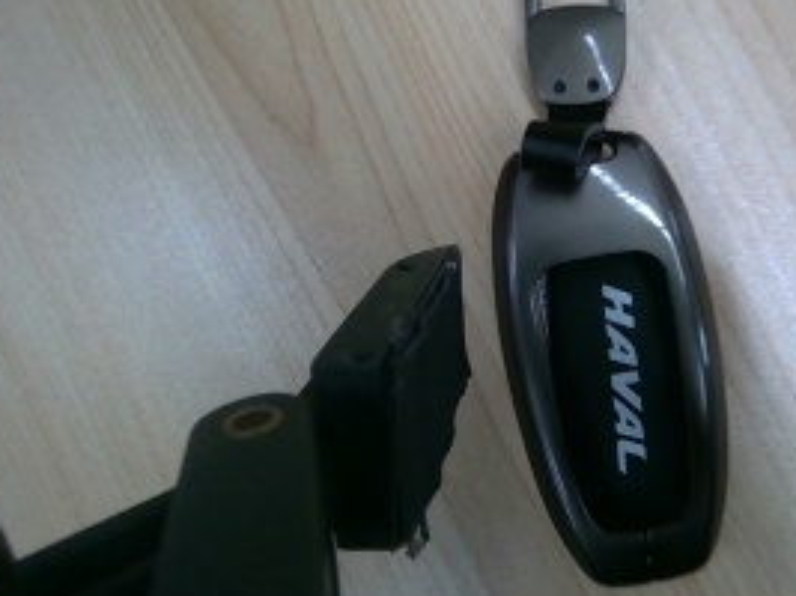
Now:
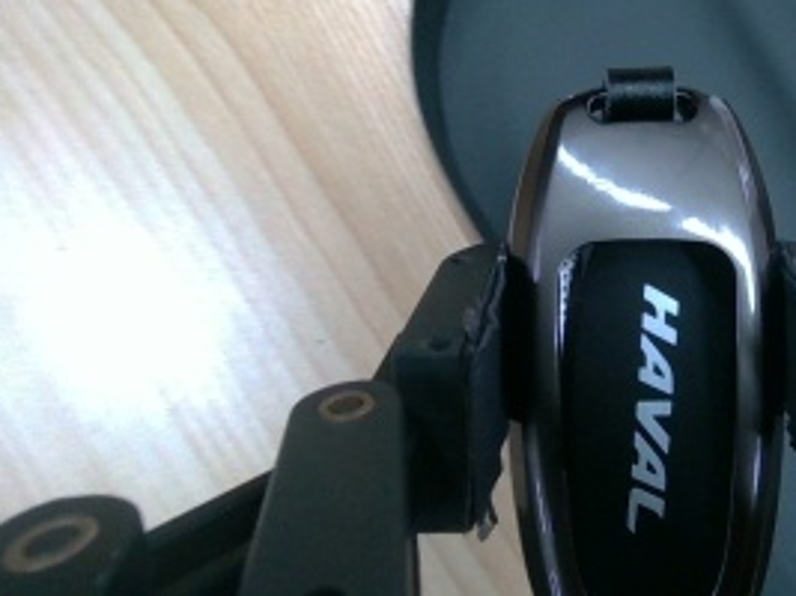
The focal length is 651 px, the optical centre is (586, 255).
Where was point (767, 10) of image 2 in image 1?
out of view
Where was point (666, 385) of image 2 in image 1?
moved
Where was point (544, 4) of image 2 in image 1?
out of view
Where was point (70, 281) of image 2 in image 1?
hidden
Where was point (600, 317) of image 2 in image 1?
moved
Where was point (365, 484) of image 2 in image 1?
on the gripper
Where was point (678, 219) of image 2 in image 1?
moved
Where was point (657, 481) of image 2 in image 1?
moved
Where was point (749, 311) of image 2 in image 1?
moved
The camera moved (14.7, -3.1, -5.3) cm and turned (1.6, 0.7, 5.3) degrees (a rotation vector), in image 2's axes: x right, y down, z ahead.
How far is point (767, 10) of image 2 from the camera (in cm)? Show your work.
In image 1: out of view, so can't triangulate
Estimated depth ≈ 19.7 cm
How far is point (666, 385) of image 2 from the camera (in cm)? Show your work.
In image 1: it moved, so can't triangulate
Estimated depth ≈ 8.8 cm
